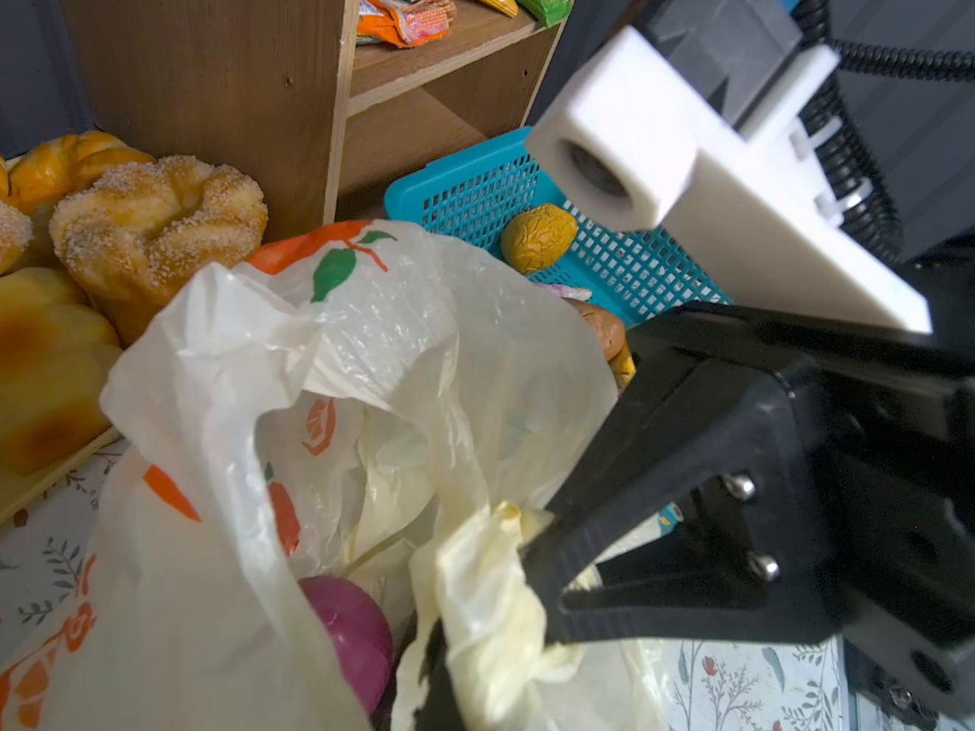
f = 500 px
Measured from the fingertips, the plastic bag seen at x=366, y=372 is 9 cm away.
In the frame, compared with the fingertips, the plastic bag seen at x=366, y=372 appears higher.
